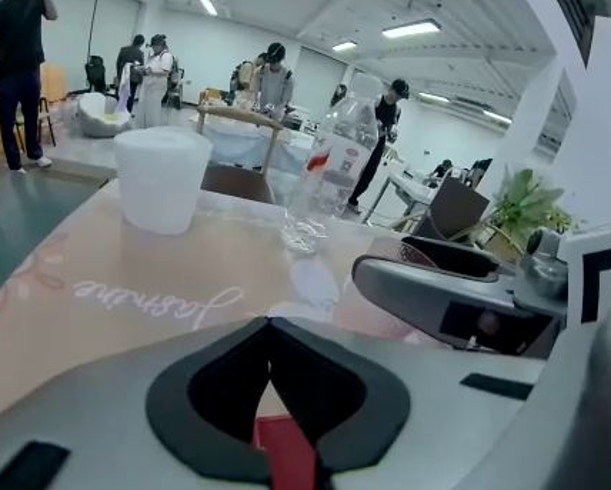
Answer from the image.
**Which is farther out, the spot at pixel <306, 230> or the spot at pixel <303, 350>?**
the spot at pixel <306, 230>

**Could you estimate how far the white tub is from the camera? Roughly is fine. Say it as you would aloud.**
one hundred eighty-three millimetres

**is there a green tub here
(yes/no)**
no

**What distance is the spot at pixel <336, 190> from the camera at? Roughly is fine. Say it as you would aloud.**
two hundred thirty-four millimetres

